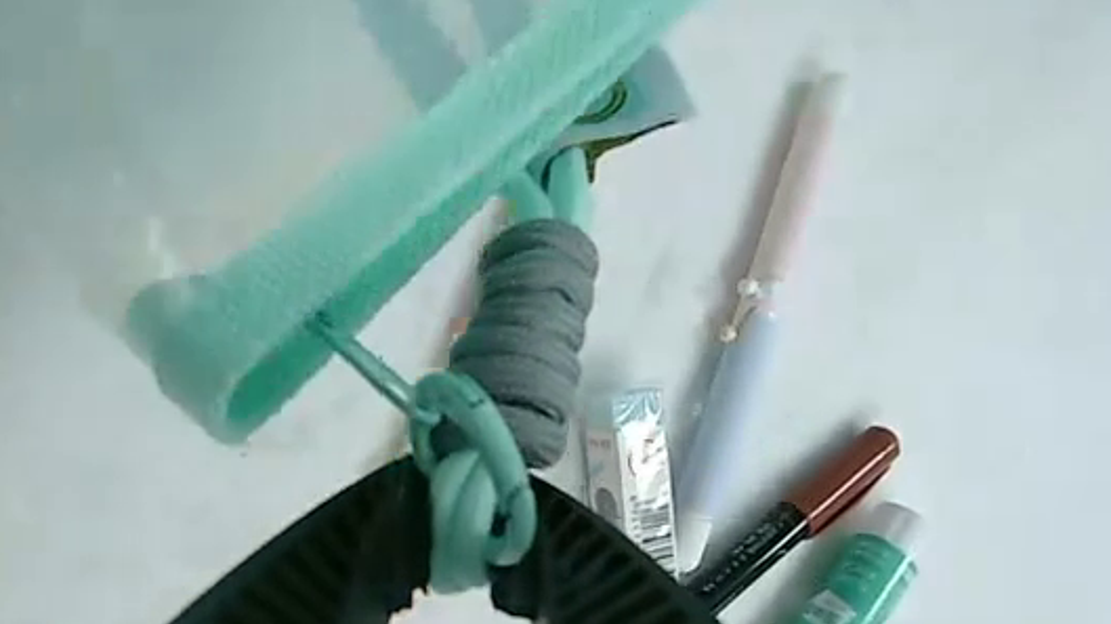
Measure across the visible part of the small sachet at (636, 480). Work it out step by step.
Physical span: about 2.3 cm
Edge pixels: (583, 484), (669, 478)
Span in pixels = sqrt((669 - 583)^2 + (484 - 478)^2) = 86 px
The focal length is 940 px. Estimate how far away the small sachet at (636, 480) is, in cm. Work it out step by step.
Distance = focal length * physical span / span in pixels = 940 * 2.3 / 86 = 25.1 cm
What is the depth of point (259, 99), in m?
0.222
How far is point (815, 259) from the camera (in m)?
0.278
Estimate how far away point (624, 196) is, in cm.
25.5
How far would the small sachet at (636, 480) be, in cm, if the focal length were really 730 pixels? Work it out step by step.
Distance = focal length * physical span / span in pixels = 730 * 2.3 / 86 = 19.5 cm
